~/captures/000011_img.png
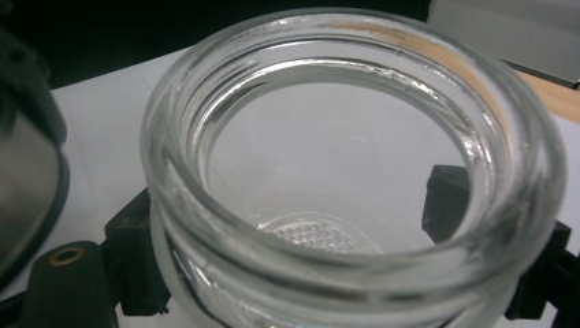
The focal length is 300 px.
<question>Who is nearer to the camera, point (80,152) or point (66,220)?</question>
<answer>point (66,220)</answer>
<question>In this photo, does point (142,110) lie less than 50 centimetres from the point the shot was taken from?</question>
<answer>yep</answer>
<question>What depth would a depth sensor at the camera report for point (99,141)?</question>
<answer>31 centimetres</answer>
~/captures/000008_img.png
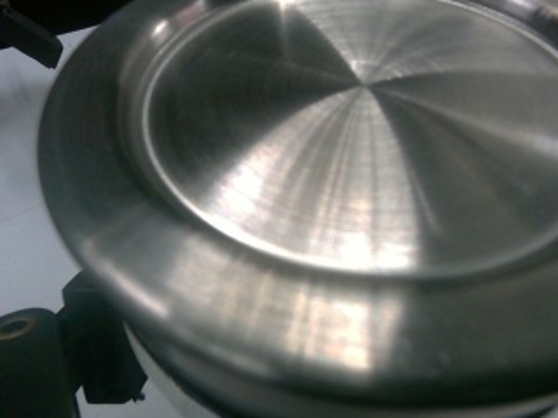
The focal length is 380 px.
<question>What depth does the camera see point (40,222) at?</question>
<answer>24 centimetres</answer>
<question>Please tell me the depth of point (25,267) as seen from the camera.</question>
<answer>22 centimetres</answer>
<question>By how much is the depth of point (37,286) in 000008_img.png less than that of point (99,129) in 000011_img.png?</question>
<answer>12 centimetres</answer>
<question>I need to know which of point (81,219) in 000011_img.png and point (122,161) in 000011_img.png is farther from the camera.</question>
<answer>point (122,161) in 000011_img.png</answer>
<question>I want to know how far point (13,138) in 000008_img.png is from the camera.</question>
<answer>30 centimetres</answer>
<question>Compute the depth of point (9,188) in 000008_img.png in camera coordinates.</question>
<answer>26 centimetres</answer>
